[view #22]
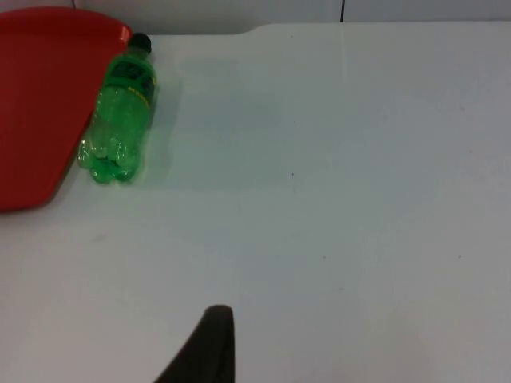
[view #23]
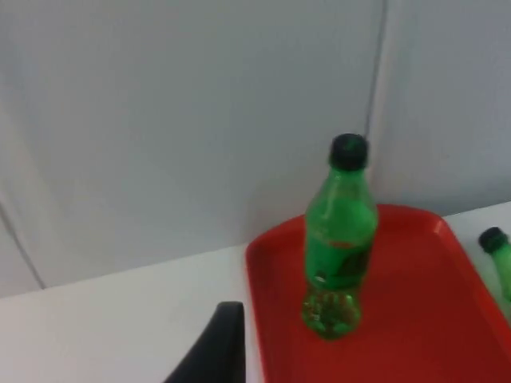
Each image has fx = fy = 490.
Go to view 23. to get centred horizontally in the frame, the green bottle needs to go left.
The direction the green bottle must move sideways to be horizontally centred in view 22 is right.
